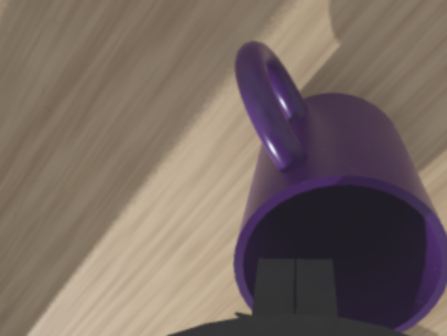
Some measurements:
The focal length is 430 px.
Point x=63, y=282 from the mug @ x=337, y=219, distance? 16 cm
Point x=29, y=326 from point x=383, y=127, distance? 24 cm
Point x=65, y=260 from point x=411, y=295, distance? 19 cm
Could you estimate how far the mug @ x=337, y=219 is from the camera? 21 cm
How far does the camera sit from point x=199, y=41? 19 cm
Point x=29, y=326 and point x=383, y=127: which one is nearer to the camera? point x=383, y=127
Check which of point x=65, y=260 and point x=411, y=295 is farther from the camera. point x=65, y=260
